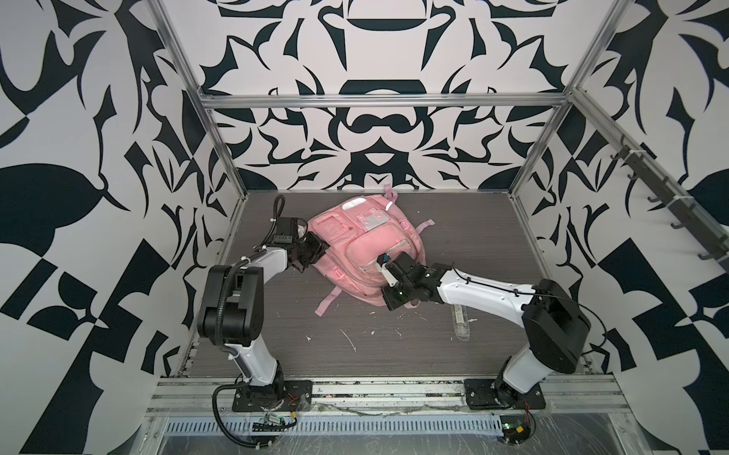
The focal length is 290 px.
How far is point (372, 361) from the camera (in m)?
0.820
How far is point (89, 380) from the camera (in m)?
0.580
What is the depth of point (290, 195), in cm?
125.5
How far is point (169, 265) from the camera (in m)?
0.837
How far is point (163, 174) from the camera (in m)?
0.806
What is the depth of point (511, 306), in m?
0.489
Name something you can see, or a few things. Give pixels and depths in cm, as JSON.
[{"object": "aluminium frame rail", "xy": [178, 397], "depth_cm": 76.6}, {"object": "white slotted cable duct", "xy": [240, 427], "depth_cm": 71.3}]
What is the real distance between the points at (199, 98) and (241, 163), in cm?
28.8
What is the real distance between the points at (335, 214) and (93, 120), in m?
0.667
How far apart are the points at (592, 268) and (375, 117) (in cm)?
83.9
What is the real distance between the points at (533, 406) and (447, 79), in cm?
96.6
